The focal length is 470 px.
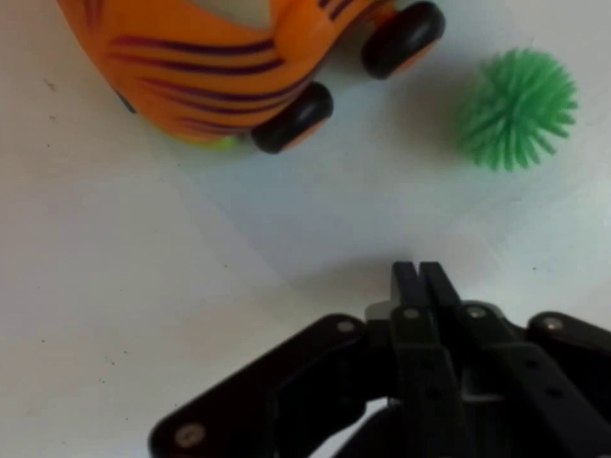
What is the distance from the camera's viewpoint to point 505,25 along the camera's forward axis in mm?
160

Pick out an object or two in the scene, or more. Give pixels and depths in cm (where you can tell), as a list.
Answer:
- orange car (199, 70): 11.6 cm
- green toy (519, 110)

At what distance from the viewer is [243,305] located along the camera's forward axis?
186mm

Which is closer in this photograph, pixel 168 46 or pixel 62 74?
pixel 168 46

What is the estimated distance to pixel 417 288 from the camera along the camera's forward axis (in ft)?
0.468

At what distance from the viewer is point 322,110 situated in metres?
0.145

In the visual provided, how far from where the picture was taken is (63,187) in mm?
183

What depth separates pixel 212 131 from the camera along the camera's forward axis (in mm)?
131

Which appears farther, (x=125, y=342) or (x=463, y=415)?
(x=125, y=342)

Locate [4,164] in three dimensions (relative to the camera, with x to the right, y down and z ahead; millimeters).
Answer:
(-112, -24, 183)

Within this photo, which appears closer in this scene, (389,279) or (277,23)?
(277,23)

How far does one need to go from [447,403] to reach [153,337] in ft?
0.454

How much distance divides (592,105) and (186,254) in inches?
6.30

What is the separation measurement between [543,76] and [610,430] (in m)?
0.106

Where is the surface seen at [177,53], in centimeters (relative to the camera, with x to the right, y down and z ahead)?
(-3.1, -4.3, 11.6)

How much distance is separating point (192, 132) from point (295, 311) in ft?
0.274

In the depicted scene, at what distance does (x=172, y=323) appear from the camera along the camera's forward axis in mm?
189

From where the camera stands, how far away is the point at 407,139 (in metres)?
0.169
